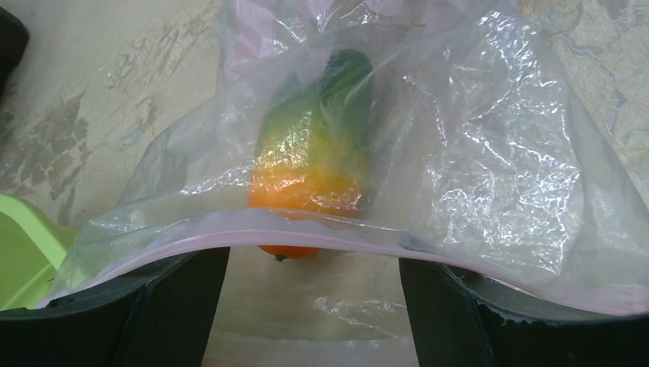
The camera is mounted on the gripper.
What's the extra depth of the spot at (x=163, y=35) beyond the zip-top bag at (x=490, y=168)?
9.9cm
The mango at (x=314, y=160) or the spot at (x=184, y=147): which one is farther away from the camera?
the spot at (x=184, y=147)
What distance separates the spot at (x=373, y=130) from the camera?
18.8cm
Depth reading at the spot at (x=597, y=41)?
18.9cm
Estimate depth: the spot at (x=513, y=236).
16.8cm
How far do you reckon the mango at (x=314, y=160) is from the zip-top bag at (x=490, y=168)?
9.6cm
camera to the spot at (x=297, y=348) distance pls
18.6cm
Range to the spot at (x=140, y=186)?
23.3cm
